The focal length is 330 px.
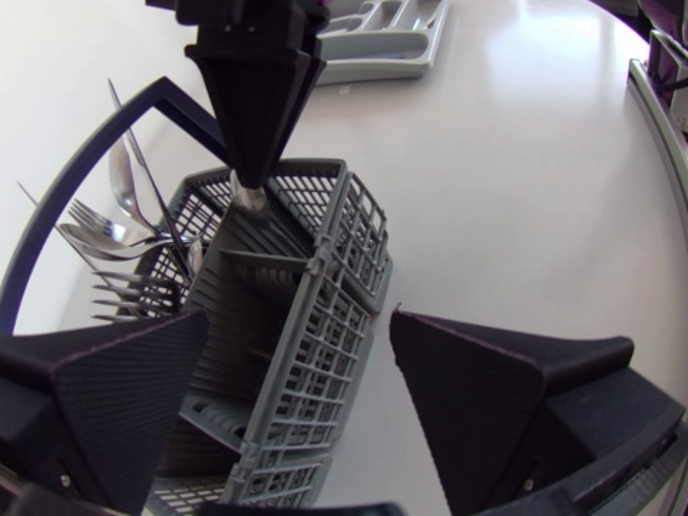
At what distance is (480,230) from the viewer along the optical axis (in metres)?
0.250

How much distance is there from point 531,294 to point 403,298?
100 millimetres

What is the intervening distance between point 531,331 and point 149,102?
10.63 inches

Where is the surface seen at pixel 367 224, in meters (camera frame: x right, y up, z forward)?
(0.014, 0.020, 0.191)

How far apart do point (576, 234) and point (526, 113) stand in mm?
145

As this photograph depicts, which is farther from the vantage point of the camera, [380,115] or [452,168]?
[380,115]

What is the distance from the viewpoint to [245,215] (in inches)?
7.50

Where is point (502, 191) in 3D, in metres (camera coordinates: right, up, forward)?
(0.140, 0.055, 0.256)

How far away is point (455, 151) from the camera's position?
0.294 metres

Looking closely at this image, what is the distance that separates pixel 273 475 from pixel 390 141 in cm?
31.7

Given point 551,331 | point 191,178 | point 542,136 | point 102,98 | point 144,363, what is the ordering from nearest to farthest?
point 144,363
point 551,331
point 191,178
point 542,136
point 102,98

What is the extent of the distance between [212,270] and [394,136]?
245mm

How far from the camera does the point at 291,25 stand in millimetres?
101

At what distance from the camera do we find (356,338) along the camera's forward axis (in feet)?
0.662

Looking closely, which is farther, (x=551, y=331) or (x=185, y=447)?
(x=551, y=331)

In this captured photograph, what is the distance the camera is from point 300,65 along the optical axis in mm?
114

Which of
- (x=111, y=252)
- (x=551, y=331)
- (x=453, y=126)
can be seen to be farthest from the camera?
(x=453, y=126)

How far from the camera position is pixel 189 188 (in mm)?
232

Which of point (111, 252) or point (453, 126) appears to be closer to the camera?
point (111, 252)

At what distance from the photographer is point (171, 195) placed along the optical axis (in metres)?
0.463

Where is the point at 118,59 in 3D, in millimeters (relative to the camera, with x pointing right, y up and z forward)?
(-500, 451, 503)

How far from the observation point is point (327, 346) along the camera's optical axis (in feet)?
0.548

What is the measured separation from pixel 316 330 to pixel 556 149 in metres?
0.272
